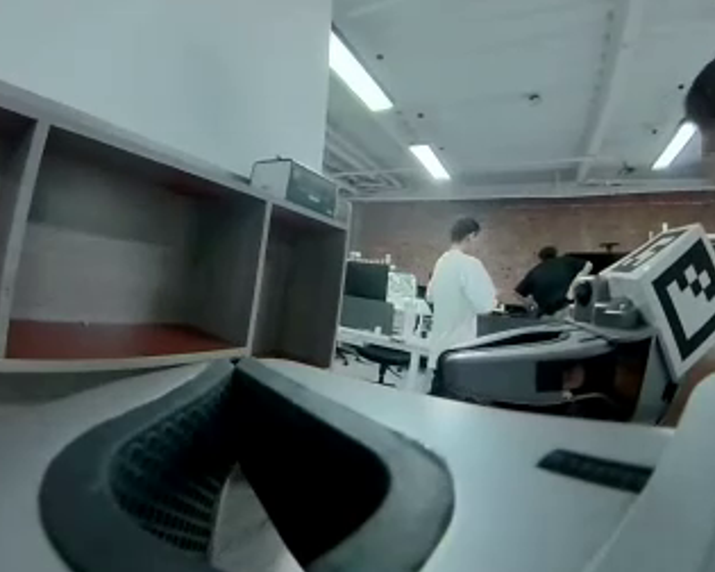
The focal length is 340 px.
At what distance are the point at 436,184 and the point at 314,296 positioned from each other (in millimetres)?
4187

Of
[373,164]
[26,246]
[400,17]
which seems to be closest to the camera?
[26,246]

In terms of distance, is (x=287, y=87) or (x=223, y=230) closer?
(x=223, y=230)

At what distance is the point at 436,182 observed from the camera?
4527 millimetres

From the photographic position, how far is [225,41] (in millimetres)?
477

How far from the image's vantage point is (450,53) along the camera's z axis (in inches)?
86.10

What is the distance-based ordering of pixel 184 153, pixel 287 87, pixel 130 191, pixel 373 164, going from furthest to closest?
pixel 373 164 → pixel 287 87 → pixel 184 153 → pixel 130 191

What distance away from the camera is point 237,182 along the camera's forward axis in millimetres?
395

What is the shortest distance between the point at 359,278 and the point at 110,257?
2437 millimetres

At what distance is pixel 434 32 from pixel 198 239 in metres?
2.306

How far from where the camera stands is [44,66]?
0.223m

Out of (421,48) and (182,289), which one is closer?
(182,289)

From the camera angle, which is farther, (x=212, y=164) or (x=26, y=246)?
(x=212, y=164)

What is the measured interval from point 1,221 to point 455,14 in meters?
2.463

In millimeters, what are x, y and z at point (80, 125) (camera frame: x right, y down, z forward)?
(-228, -131, 202)

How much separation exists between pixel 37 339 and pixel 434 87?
3064 mm

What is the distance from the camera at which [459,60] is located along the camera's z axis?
7.411ft

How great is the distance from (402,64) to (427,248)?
104.62 inches

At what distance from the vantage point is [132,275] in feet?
1.326

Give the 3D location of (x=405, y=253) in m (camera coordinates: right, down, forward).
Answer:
(0.633, -0.423, 4.763)

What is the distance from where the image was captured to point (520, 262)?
4.450 meters

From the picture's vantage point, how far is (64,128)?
0.189m

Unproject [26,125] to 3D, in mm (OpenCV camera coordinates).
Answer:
(-275, -128, 177)
